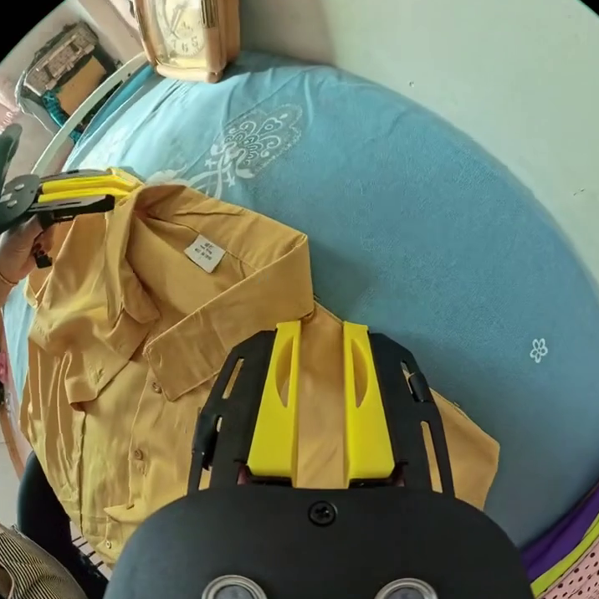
depth of the point at x=448, y=151
Answer in mm. Format: JSON
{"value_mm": 176}
For this image, determine the depth of the point at x=336, y=183. Answer in mm. Format: JSON
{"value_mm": 191}
Depth to the point at x=462, y=288, please. Answer in mm. Format: JSON
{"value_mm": 153}
Say the depth of the point at x=294, y=146. Answer in mm. Format: JSON
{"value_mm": 209}
the depth at the point at x=301, y=177? Answer in mm. Format: JSON
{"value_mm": 199}
Quick one: depth of the point at x=141, y=494? Answer in mm. Format: JSON
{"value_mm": 165}
Not the pixel distance, the real one: how far is the point at x=301, y=177 from the point at x=448, y=151? Answer in mm. Format: JSON
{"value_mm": 146}
